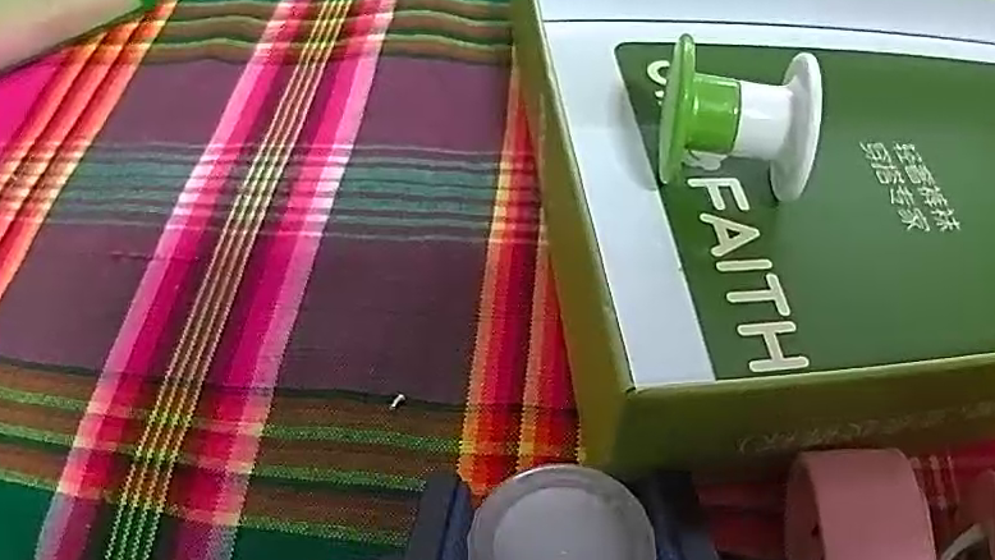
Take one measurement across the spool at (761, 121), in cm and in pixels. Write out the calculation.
Physical size ≈ 3.3 cm
Opposite edges: (662, 108), (820, 130)
Size in pixels = √((820 − 662)² + (130 − 108)²) = 160 px
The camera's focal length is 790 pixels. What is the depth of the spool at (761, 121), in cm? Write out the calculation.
Depth = focal length × physical size / size in pixels = 790 × 3.3 / 160 = 16.3 cm
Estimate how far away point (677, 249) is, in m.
0.164
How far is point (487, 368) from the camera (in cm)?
14.6
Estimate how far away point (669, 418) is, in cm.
10.9
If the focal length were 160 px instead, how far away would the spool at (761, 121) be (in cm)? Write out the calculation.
Depth = focal length × physical size / size in pixels = 160 × 3.3 / 160 = 3.3 cm
